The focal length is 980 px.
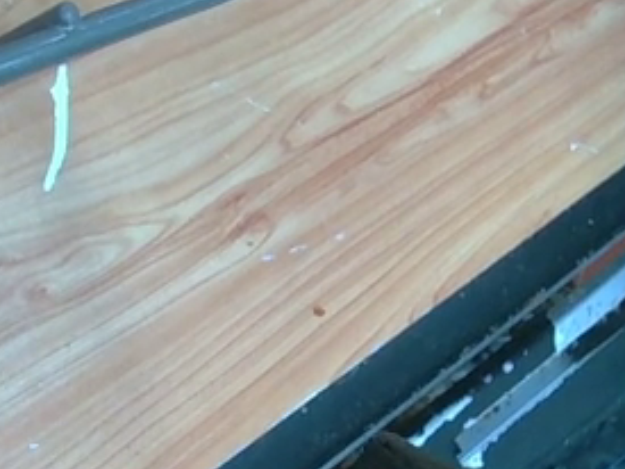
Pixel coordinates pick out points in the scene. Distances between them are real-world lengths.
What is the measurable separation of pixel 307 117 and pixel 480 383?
117 millimetres

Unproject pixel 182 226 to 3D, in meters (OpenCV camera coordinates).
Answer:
(-0.037, -0.002, 0.284)

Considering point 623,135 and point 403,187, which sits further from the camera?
point 623,135

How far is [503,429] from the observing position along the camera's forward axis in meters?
0.365

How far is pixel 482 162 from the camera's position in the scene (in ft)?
1.175

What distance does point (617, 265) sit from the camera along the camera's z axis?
0.408m

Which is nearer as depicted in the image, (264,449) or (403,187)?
(264,449)

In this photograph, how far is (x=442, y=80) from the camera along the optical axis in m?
0.347

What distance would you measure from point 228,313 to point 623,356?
0.595 ft

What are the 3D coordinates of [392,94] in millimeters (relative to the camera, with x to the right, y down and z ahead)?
(23, -44, 333)

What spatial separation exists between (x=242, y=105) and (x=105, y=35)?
0.425 ft

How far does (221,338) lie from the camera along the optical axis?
291 mm

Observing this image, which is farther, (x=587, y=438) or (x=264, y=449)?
(x=587, y=438)

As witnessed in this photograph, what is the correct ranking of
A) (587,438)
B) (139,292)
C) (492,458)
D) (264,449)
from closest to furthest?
1. (139,292)
2. (264,449)
3. (492,458)
4. (587,438)

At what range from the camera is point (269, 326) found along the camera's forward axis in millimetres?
302

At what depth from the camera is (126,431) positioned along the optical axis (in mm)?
270

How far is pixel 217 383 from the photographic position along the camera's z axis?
0.290 meters

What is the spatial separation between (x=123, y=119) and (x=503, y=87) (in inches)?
5.81

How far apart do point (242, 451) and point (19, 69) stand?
6.94 inches

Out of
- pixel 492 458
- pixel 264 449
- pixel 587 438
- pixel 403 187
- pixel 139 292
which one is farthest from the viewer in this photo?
pixel 587 438

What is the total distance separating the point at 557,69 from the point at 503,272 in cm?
7.3

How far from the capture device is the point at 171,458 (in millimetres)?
280

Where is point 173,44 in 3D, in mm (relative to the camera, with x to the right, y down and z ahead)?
(-40, -54, 283)
